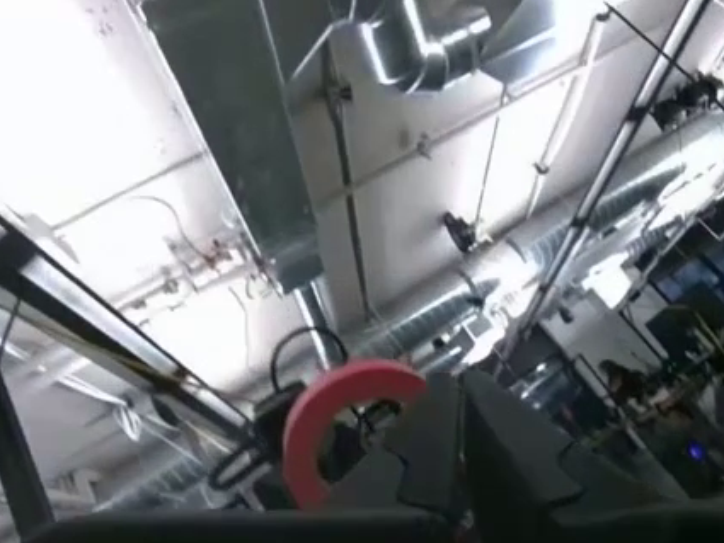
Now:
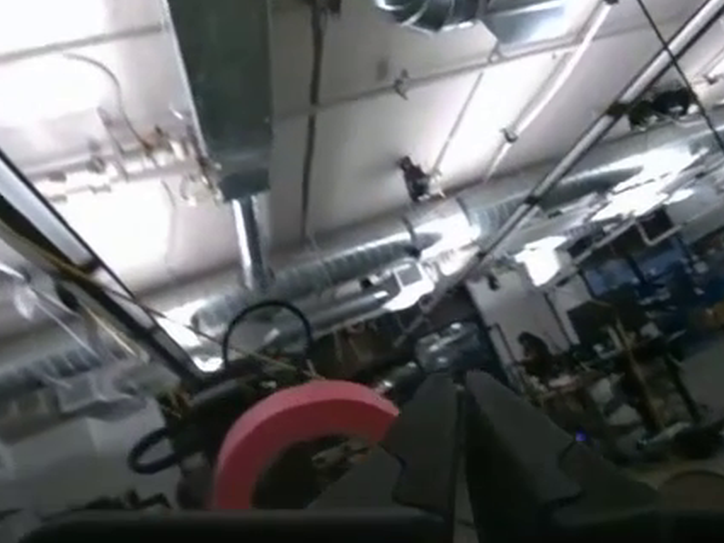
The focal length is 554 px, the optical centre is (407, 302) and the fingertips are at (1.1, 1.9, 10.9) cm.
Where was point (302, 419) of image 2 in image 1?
[338, 397]
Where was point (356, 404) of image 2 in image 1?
[388, 371]
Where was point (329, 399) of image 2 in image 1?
[360, 370]
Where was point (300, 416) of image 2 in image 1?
[336, 393]
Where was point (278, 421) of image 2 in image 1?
[317, 401]
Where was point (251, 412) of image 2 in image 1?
[296, 404]
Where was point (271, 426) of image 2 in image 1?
[312, 408]
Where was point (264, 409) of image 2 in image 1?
[305, 395]
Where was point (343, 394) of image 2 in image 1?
[373, 363]
